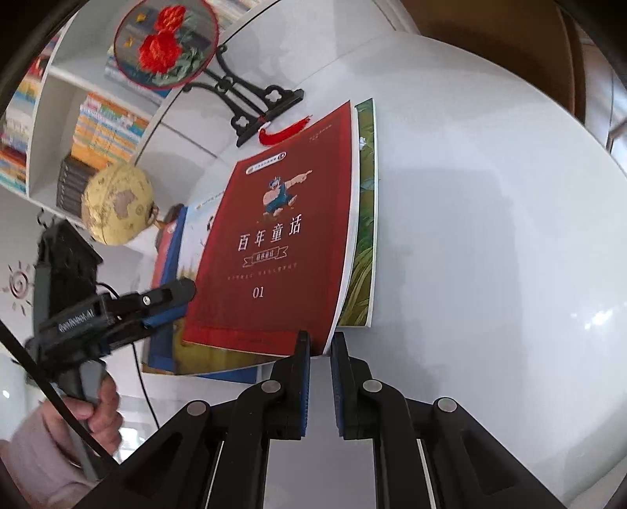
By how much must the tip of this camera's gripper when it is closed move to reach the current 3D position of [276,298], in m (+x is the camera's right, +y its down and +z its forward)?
(-0.029, -0.022, 0.039)

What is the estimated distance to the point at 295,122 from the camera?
30.1 cm

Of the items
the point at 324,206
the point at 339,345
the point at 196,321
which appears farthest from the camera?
the point at 196,321

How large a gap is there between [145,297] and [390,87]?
0.315 m

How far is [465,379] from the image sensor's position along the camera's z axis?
0.096 meters

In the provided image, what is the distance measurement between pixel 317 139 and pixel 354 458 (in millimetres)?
261

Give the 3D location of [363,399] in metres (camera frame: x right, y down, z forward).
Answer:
(0.016, 0.042, 0.075)

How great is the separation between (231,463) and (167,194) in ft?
2.286

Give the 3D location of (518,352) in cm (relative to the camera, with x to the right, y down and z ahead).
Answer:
(9.9, 3.7, 8.4)

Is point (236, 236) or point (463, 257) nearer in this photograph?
point (463, 257)

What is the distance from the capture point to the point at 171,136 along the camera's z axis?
408 millimetres

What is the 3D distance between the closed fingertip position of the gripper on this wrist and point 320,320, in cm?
1.6

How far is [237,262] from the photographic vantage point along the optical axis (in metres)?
0.205

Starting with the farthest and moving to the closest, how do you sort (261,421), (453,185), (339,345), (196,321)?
(196,321) > (453,185) > (339,345) > (261,421)

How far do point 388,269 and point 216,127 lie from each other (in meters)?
0.503

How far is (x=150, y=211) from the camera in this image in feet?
1.486

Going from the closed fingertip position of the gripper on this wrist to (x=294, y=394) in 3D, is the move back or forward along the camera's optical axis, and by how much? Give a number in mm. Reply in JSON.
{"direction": "back", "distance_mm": 52}

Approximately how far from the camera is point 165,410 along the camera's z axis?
0.278 meters

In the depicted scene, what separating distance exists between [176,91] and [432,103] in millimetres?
475

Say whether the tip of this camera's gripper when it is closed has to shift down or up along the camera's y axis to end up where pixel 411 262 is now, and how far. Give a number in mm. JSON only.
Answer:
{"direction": "up", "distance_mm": 46}

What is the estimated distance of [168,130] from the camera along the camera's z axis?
0.394 metres

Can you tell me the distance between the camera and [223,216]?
0.243 meters

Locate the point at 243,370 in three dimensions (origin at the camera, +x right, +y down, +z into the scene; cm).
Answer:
(-5.9, 7.5, 18.0)

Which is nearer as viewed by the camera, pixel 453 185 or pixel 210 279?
pixel 453 185

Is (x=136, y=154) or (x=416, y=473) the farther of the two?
(x=136, y=154)

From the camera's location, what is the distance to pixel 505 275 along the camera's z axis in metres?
0.100

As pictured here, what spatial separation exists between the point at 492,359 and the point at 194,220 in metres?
0.330
